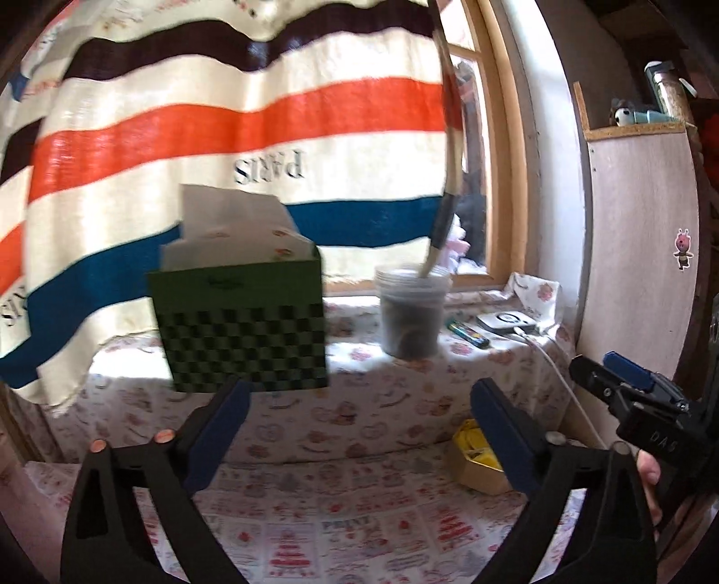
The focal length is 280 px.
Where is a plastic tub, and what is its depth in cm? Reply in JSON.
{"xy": [410, 301], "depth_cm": 31.1}
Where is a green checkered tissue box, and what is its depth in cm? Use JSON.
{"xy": [253, 321], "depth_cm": 23.9}
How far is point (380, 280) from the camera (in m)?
0.320
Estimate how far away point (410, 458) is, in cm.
33.4
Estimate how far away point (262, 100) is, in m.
0.289
